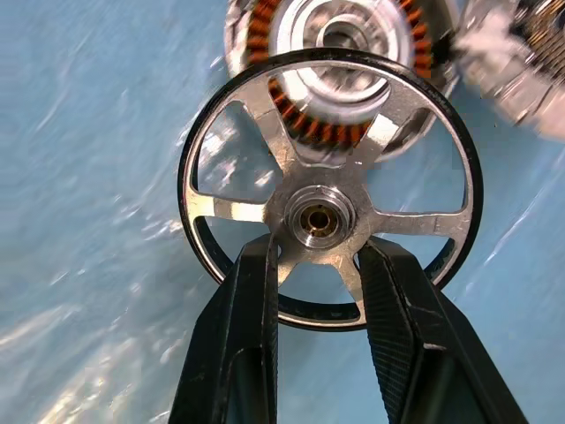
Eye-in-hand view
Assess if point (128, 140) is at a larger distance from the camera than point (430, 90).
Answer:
Yes
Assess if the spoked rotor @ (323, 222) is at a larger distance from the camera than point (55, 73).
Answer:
No
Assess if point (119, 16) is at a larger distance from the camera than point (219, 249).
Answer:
Yes
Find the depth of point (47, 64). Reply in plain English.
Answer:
The camera is 14.2 cm from point (47, 64).
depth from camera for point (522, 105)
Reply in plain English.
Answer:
I'd estimate 12.7 cm.
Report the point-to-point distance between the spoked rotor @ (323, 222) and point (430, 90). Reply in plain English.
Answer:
Looks like 4.2 cm.
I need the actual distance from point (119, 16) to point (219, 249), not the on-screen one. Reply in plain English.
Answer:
roughly 11.1 cm
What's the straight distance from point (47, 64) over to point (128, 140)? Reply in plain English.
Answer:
Somewhere around 4.3 cm.
